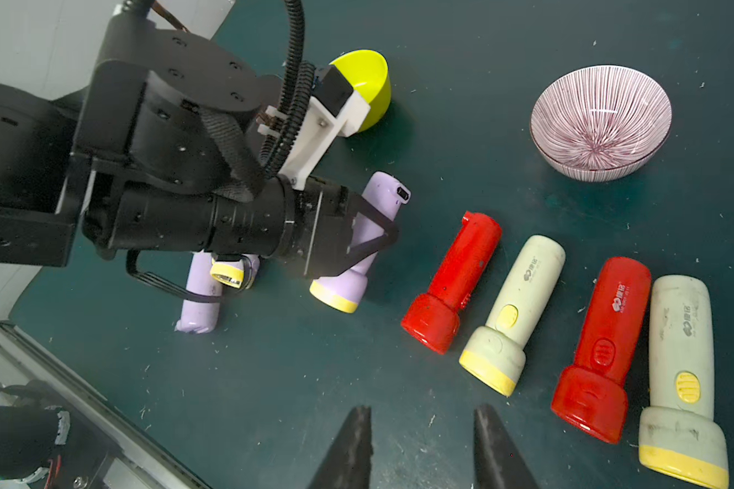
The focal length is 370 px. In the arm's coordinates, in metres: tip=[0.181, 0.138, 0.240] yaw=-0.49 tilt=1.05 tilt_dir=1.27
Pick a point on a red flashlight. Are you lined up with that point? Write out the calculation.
Red flashlight: pixel (602, 345)
Spot straight below the gripper: (513, 453)
Error right in the image ≈ 0.073 m
Error up in the image ≈ 0.061 m
Image right, in the arm's axes = (cos(yaw), sin(yaw)) = (cos(-0.49), sin(-0.49)) = (0.882, -0.471)
Image up, in the arm's axes = (-sin(yaw), cos(yaw)) = (0.471, 0.882)
Move = error right * image right + error up * image up = 0.073 * (0.882, -0.471) + 0.061 * (0.471, 0.882) = (0.093, 0.019) m
Goal = tip + move = (0.181, 0.138) + (0.093, 0.019) = (0.274, 0.157) m
Length of the move = sqrt(0.093^2 + 0.019^2) = 0.095 m
Lined up (within 0.02 m)? 0.095 >= 0.02, so no
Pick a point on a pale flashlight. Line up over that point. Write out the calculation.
Pale flashlight: pixel (680, 368)
Spot straight below the gripper: (513, 453)
Error right in the image ≈ 0.117 m
Error up in the image ≈ 0.043 m
Image right, in the arm's axes = (cos(yaw), sin(yaw)) = (cos(-0.49), sin(-0.49)) = (0.882, -0.471)
Image up, in the arm's axes = (-sin(yaw), cos(yaw)) = (0.471, 0.882)
Move = error right * image right + error up * image up = 0.117 * (0.882, -0.471) + 0.043 * (0.471, 0.882) = (0.123, -0.017) m
Goal = tip + move = (0.181, 0.138) + (0.123, -0.017) = (0.304, 0.121) m
Length of the move = sqrt(0.123^2 + (-0.017)^2) = 0.124 m
Lined up to begin with (within 0.02 m)? 0.124 >= 0.02, so no
